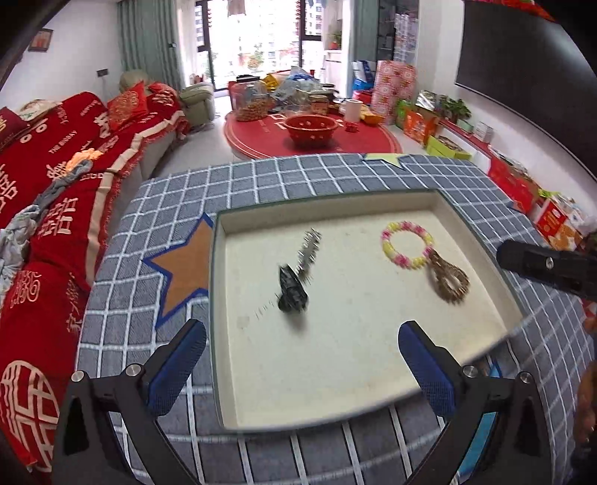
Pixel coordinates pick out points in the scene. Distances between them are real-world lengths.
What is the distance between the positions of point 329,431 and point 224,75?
4.781 meters

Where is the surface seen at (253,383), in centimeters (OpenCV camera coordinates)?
(-3.7, 10.0, 15.6)

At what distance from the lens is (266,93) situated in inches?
40.01

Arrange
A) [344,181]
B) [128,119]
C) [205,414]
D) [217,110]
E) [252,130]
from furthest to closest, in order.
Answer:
[217,110], [128,119], [252,130], [344,181], [205,414]

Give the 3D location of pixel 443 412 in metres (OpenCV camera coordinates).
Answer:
(0.050, 0.056, 0.056)

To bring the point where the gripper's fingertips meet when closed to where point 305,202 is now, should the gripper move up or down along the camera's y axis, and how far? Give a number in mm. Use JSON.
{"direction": "up", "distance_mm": 93}

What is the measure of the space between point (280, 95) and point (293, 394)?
123.5cm

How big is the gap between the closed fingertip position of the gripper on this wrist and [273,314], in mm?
70

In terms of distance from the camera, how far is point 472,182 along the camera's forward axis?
1.202 feet

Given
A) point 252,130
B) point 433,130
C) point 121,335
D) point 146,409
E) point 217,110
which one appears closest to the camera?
point 146,409

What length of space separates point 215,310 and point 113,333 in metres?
0.136

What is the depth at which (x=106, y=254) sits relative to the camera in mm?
240

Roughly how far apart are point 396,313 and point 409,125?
2411 millimetres

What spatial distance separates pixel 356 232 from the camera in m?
0.258

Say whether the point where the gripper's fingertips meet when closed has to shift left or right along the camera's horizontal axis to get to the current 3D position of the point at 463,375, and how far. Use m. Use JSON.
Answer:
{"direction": "right", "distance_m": 0.059}

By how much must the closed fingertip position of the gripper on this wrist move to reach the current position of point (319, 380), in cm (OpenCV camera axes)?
(1.4, 6.1, 2.8)

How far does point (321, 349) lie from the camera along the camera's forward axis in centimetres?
17.4

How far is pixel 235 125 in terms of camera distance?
869 mm

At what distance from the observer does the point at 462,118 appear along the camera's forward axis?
61.94 inches

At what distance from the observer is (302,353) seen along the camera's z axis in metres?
0.173

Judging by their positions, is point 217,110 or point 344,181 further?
point 217,110

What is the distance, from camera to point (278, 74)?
3.764 ft

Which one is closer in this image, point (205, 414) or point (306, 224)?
point (205, 414)

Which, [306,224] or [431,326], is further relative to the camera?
[306,224]

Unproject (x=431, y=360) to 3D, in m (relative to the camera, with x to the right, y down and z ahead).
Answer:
(0.051, 0.041, 0.074)

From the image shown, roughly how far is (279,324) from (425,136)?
7.496 ft

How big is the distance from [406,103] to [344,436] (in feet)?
8.848
